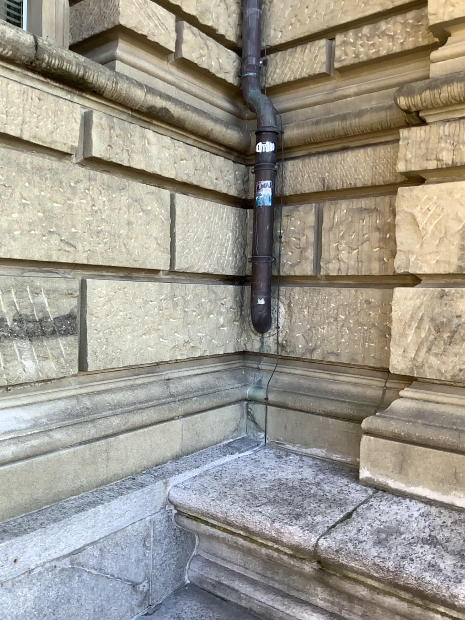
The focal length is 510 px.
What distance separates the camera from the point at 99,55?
269 cm

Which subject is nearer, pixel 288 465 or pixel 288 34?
pixel 288 465

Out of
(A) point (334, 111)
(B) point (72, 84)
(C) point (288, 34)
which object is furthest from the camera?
(C) point (288, 34)

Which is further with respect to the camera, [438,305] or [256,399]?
[256,399]

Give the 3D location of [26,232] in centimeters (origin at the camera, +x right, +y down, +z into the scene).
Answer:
(-85, -29, 213)

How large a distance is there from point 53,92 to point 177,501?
6.50ft

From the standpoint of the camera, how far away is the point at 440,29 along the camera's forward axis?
261 cm

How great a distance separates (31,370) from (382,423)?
66.2 inches

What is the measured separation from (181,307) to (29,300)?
991mm

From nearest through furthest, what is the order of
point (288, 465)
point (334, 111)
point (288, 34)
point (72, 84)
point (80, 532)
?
point (80, 532) < point (72, 84) < point (288, 465) < point (334, 111) < point (288, 34)

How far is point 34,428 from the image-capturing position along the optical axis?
215 cm

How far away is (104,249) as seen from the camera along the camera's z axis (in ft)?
8.10

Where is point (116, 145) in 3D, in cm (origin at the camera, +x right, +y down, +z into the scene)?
(-57, -78, 254)

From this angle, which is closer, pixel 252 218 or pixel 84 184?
pixel 84 184

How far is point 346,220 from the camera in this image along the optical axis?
9.83 ft

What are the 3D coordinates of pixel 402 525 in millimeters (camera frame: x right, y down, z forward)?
(711, 926, 2135)

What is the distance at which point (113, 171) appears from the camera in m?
2.55

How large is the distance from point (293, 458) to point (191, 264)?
4.16 feet

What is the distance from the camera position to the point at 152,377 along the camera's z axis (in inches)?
112

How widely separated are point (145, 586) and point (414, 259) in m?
2.05

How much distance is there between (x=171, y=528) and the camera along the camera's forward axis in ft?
8.47

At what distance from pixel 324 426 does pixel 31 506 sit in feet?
5.29

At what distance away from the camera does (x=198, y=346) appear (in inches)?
122
